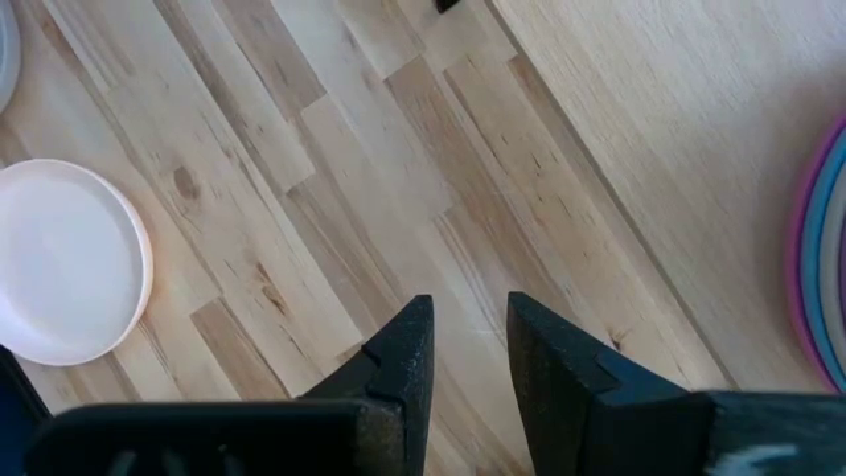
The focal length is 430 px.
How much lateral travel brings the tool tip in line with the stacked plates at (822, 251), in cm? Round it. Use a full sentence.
Seen from the wrist camera, the stacked plates at (822, 251) is offset from the fingertips by 13 centimeters to the right.
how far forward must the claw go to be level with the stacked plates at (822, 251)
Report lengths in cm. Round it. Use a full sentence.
In the pointing direction, the distance still to close between the jaws and the stacked plates at (822, 251) is 5 centimeters.
